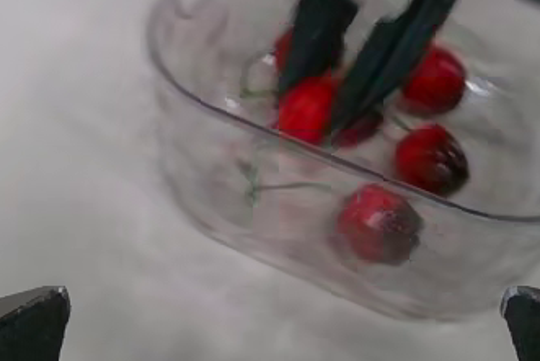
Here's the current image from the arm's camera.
Tell me the width of the cherry at x=431, y=162 in the real world.
Options: 1.5 centimeters | 0.8 centimeters | 2.8 centimeters
=> 2.8 centimeters
The cherry at x=431, y=162 is how far from the camera?
Options: 12.0 centimeters | 51.6 centimeters | 24.9 centimeters
=> 24.9 centimeters
